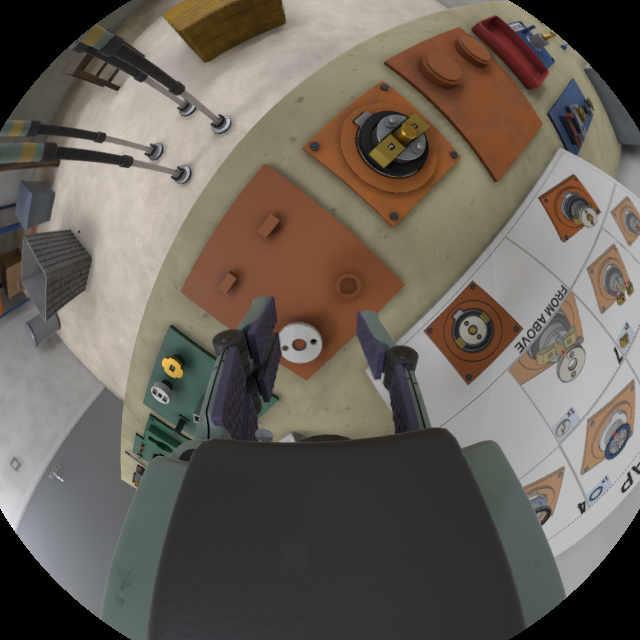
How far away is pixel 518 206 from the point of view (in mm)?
157

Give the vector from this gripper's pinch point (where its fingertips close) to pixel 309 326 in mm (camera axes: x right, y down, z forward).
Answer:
(-8, -6, 56)

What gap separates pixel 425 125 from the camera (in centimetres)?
10.5

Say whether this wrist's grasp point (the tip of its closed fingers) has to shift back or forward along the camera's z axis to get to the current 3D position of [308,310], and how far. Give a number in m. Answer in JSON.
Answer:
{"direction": "forward", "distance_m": 0.067}

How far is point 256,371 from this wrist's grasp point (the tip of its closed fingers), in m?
0.04

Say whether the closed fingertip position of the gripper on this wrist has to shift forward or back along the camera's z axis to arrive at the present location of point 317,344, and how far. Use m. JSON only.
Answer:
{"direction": "forward", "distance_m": 0.063}

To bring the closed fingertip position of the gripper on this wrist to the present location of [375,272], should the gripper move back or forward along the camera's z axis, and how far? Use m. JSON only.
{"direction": "forward", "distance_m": 0.053}

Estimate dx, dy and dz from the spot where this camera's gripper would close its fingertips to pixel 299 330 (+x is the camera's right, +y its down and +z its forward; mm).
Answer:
(-16, -2, 56)

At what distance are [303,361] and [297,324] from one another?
0.124 ft

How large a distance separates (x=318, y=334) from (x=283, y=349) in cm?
3.5

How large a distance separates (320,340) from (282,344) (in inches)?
1.32

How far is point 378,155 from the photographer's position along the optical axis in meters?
0.12

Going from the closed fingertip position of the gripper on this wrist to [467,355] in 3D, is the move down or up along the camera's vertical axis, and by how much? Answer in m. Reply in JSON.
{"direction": "down", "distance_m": 0.020}

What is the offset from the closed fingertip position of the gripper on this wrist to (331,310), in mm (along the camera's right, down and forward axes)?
(11, -20, 68)

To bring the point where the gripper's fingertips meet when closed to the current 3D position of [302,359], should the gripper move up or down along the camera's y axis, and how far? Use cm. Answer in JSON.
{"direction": "down", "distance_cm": 2.5}

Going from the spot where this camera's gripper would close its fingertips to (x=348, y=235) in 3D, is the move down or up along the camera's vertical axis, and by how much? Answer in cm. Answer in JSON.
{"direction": "up", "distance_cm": 7.9}

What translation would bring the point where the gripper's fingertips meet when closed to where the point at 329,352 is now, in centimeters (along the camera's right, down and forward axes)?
(1.1, 2.1, 8.7)

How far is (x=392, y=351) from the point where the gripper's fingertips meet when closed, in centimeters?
4.8

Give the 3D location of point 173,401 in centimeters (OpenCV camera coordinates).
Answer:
(-20.4, 11.3, 25.1)

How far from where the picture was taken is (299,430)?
0.28 meters
